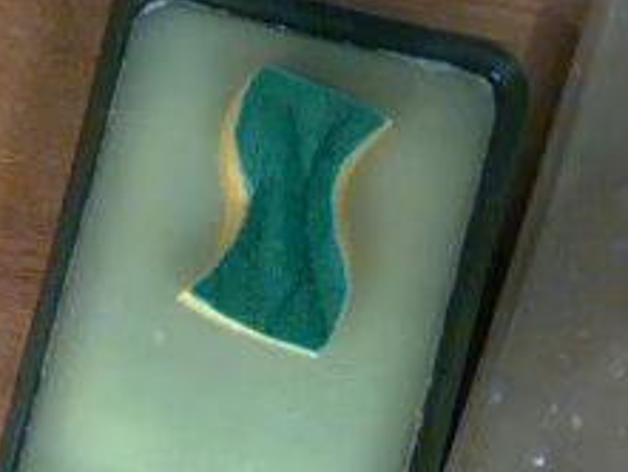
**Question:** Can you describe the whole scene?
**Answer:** A sponge with a green top and yellowish sides, narrower in the middle than at its ends, lies on a pale greenish surface with a dark rim. Brown wood shows around the rim on the left and at the top. A greyish surface runs along the right side of the photo.

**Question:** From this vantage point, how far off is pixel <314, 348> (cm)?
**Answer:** 41.4

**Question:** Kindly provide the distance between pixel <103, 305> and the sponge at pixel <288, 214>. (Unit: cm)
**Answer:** 9.6

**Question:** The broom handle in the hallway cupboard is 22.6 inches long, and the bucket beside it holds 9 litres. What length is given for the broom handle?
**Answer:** 22.6 inches

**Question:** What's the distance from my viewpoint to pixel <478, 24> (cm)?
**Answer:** 47.3

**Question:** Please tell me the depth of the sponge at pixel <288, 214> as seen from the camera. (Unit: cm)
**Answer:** 42.3

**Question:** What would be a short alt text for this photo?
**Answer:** Green and yellow sponge on a pale, dark-rimmed surface

